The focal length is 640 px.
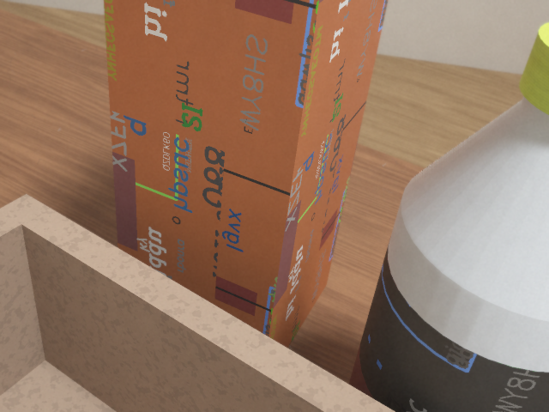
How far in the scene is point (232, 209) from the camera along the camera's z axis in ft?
0.707

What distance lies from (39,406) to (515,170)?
194 mm

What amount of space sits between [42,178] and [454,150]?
261mm

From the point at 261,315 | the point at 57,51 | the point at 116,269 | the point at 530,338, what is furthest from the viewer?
the point at 57,51

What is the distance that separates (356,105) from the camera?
0.242 metres

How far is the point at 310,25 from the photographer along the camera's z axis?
0.168 m

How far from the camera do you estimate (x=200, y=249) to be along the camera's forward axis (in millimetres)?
233

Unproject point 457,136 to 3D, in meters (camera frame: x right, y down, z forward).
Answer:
(0.575, -0.220, 2.021)

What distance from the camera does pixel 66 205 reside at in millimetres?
345

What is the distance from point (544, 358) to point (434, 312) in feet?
0.089

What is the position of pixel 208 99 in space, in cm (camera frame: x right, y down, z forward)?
(-2.0, -3.2, 19.5)

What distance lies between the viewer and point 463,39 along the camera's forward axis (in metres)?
2.387

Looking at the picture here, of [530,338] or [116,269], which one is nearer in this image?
[530,338]

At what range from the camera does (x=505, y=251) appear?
147mm

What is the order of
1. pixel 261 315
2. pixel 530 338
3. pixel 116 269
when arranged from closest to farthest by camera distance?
pixel 530 338 < pixel 116 269 < pixel 261 315

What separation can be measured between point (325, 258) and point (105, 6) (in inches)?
5.84

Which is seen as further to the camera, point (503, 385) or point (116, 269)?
point (116, 269)

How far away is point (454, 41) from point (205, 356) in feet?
7.876

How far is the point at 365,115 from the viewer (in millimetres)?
2064

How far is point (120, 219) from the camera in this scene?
9.59 inches

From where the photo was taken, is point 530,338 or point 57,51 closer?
point 530,338

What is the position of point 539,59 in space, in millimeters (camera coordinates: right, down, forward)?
(58, -32, 141)

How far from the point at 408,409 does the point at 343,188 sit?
0.368 feet
